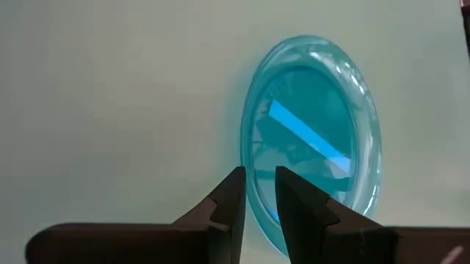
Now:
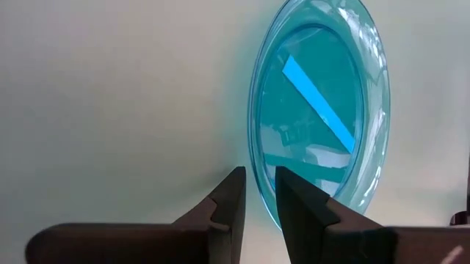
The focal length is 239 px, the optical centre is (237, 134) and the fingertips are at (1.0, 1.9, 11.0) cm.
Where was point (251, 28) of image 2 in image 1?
[240, 73]
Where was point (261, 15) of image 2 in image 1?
[249, 62]
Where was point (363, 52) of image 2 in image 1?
[345, 84]
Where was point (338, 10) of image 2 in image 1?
[311, 53]
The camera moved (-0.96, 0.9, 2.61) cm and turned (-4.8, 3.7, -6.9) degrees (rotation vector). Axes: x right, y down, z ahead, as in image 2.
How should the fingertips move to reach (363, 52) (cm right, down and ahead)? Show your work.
Match in image 1: (345, 84)
Lens distortion: small
Without the rotation = (345, 84) rotated by (4.8, -3.7, 6.9) degrees = (335, 77)
Disparity in x = 335 − 363 = -28 px
Pixels from centre = 335 − 237 = 98 px
Depth = (focal length × move right − pixels from centre × move ahead) ÷ disparity = (239 × (-0.96) − 98 × 2.61) ÷ (-28) = (-229.44 − 255.78) ÷ (-28) = -485.22 ÷ (-28) = 17.3 cm
Right of the camera ≈ 9.3 cm
Down from the camera ≈ -6.0 cm
Offset = (right, down, depth) − fingertips = (9.3, -6.0, 17.3) − (1.0, 1.9, 11.0) = (8.3, -7.9, 6.3) cm
Between the fingers? no
